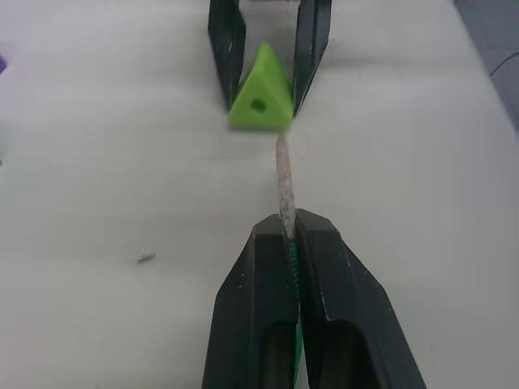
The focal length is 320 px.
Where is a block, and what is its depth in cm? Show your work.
Pixel: (259, 88)
Endpoints: (242, 82), (294, 105)
Size in the image = sqrt((294 - 242)^2 + (105 - 82)^2) = 57 px
Physical size: about 2.8 cm
Depth = focal length * physical size / size in the image = 320 * 2.8 / 57 = 15.7 cm
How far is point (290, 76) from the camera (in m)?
0.18
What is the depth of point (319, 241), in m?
0.07
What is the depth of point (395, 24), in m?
0.20
